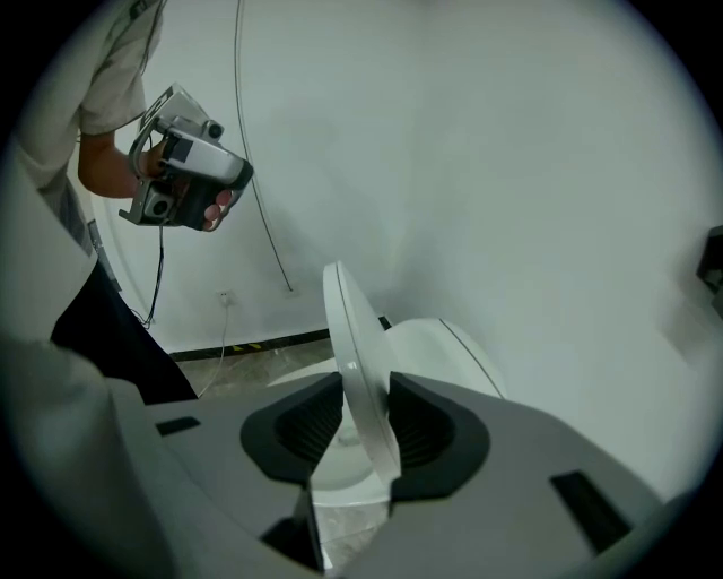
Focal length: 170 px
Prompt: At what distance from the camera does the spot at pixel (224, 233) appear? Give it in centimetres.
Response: 58.0 centimeters

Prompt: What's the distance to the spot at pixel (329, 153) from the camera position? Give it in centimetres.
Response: 57.9 centimeters

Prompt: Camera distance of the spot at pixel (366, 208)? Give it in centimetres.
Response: 76.9 centimeters

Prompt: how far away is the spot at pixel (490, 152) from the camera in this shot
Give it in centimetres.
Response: 36.5 centimeters

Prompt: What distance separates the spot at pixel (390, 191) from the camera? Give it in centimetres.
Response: 76.1 centimeters

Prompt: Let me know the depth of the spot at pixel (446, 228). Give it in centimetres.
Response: 60.7 centimeters

